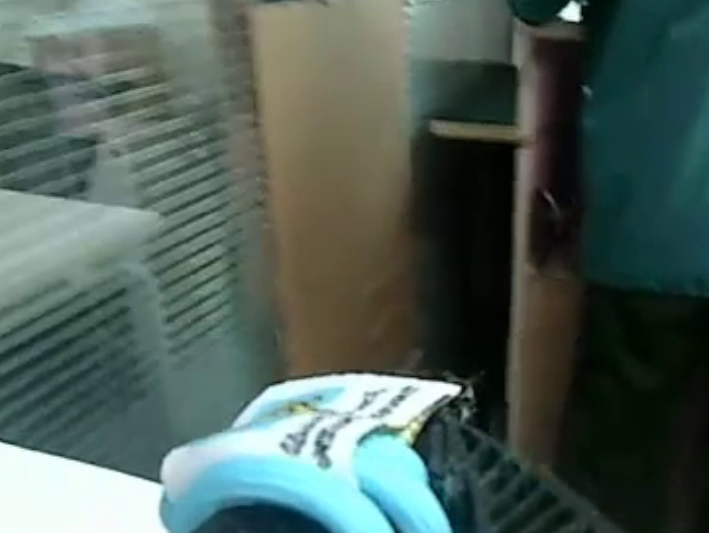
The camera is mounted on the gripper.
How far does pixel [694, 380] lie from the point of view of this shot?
1036 mm
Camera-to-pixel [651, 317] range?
1000 mm
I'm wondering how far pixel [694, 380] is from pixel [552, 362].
407 mm
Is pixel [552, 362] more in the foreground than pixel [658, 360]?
No
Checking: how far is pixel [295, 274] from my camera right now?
1352 mm
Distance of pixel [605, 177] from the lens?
981 mm
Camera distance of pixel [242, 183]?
1228 mm
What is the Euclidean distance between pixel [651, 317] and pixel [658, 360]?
61 mm
